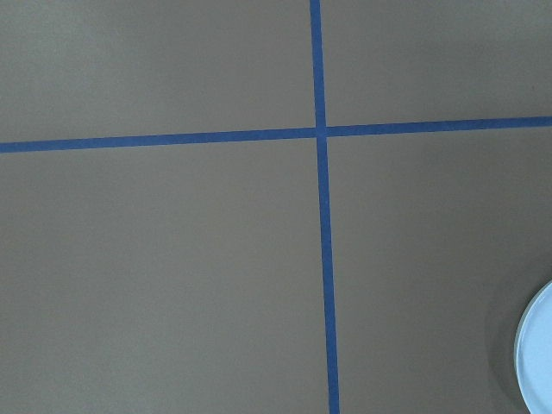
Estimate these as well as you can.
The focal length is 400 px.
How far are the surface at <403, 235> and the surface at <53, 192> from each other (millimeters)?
342 mm
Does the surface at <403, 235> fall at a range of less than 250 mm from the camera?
no
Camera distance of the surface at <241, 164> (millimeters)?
389 mm
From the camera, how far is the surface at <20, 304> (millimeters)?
393 mm
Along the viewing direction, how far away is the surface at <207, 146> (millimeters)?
390 mm
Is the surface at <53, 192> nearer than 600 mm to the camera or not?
yes
